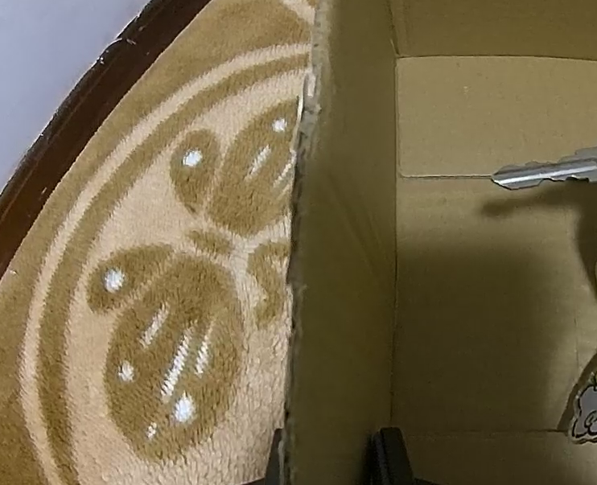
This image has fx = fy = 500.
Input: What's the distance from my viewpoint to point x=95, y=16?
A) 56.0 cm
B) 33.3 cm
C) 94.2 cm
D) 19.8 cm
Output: C
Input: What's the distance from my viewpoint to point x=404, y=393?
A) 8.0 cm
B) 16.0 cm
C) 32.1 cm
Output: B
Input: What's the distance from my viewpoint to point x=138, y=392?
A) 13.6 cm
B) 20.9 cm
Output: B
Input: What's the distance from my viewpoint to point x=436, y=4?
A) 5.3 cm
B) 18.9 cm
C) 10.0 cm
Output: B
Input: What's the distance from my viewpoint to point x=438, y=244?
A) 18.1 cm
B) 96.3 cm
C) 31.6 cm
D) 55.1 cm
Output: A
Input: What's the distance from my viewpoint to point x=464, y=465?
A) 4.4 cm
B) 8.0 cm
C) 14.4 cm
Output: C
